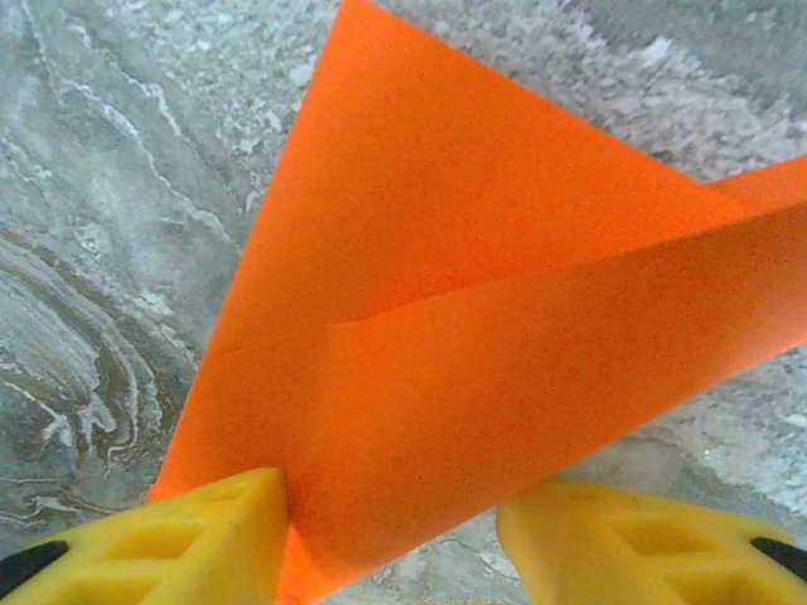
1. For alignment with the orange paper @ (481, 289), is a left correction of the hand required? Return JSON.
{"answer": false}
